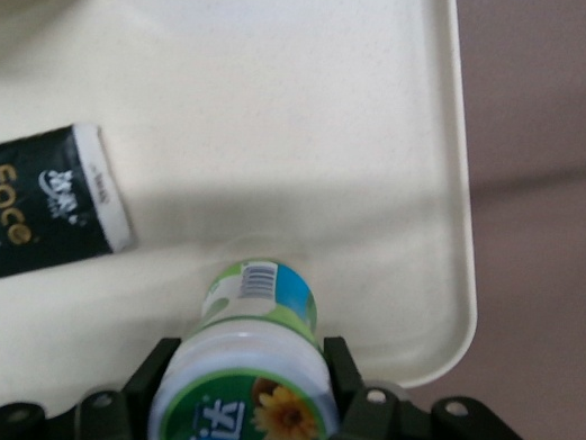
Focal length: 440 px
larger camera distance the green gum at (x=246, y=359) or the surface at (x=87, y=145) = The surface at (x=87, y=145).
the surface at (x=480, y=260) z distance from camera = 20.4 centimetres.
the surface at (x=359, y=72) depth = 18.1 centimetres.
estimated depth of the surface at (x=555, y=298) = 20.9 centimetres.
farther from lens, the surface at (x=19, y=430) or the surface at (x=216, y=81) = The surface at (x=216, y=81).
